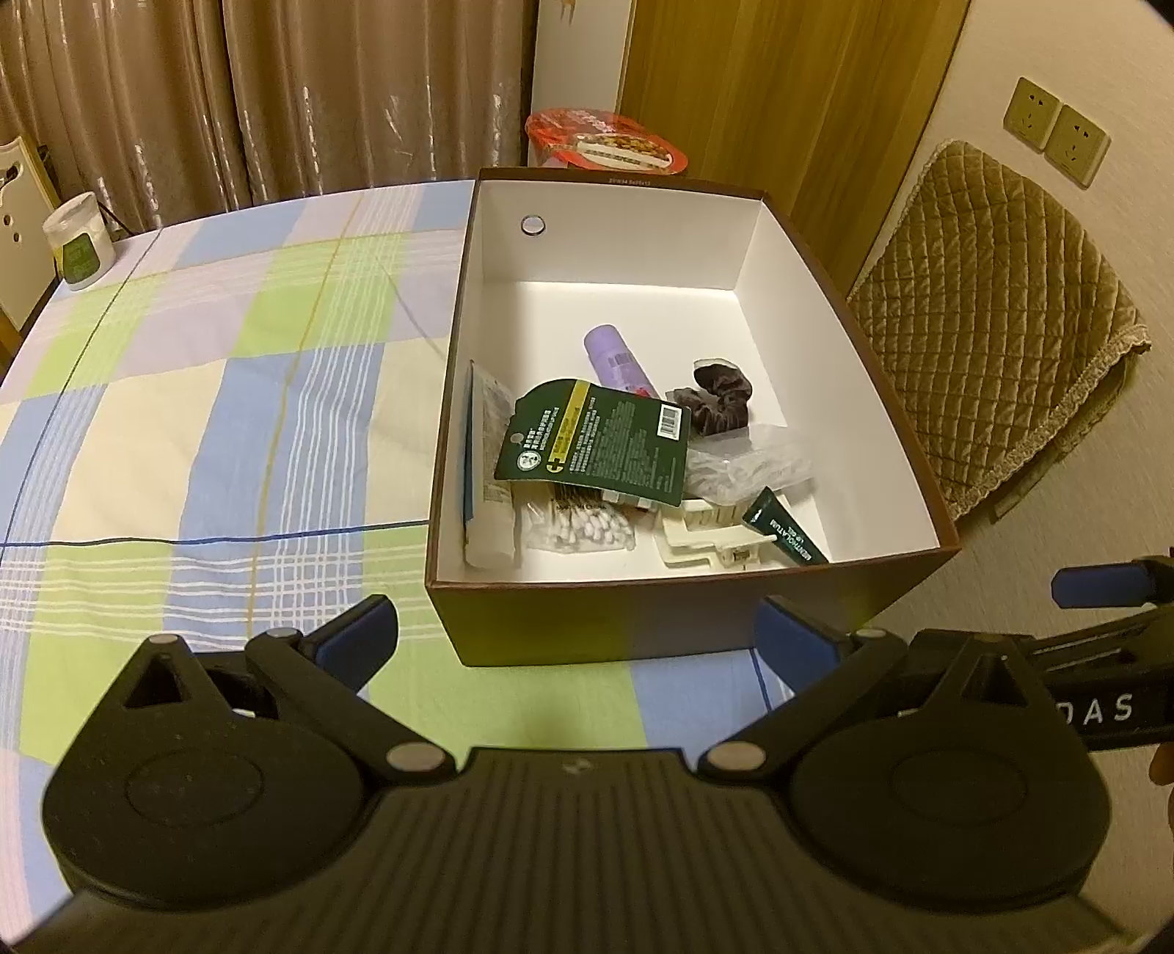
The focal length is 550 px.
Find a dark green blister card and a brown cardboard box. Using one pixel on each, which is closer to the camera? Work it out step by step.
Dark green blister card: pixel (572, 432), depth ~ 33.1 cm
Brown cardboard box: pixel (695, 269), depth ~ 47.4 cm
Comparison: 33.1 < 47.4
Answer: dark green blister card
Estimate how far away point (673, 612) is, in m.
0.228
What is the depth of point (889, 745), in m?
0.054
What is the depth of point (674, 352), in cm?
43.9
